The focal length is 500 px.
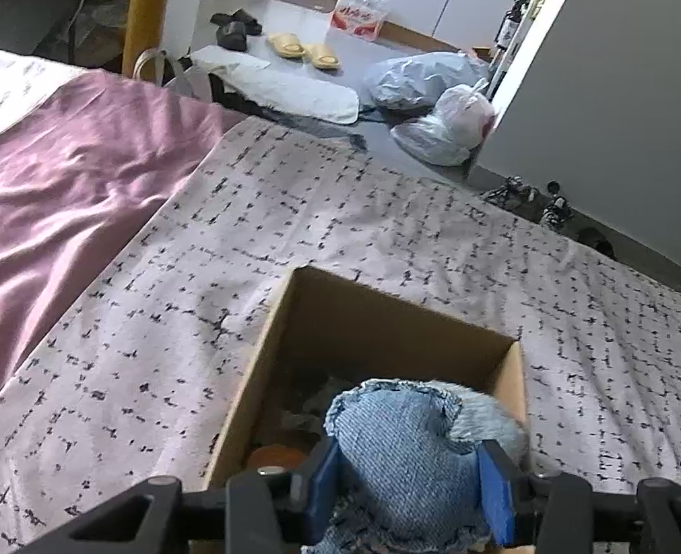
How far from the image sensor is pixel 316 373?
0.334m

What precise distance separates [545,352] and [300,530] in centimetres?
39.7

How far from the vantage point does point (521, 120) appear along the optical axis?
54.04 inches

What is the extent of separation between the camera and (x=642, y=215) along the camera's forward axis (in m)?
1.430

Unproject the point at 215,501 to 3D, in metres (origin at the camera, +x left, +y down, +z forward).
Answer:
(0.028, 0.046, 0.096)

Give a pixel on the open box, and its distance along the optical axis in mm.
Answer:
(363,325), 311 mm

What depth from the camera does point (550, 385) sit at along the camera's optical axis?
1.355 feet

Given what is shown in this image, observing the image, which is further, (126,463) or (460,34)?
(460,34)

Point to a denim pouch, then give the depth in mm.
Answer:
[408,453], 131 mm

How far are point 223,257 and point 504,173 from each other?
1261 mm

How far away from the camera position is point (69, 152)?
0.471 m

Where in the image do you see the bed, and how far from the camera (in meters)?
(587, 313), 0.497 meters

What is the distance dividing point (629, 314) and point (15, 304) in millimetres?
622

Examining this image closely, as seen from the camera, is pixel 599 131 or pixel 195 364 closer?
pixel 195 364

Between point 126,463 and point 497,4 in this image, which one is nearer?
point 126,463

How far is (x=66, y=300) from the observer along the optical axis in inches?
13.70

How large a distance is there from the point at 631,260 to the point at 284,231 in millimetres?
1398

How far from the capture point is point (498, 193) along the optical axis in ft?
4.470

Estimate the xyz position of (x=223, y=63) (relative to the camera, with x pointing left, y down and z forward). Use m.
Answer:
(0.435, -0.764, 1.653)

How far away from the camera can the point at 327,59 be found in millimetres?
1863
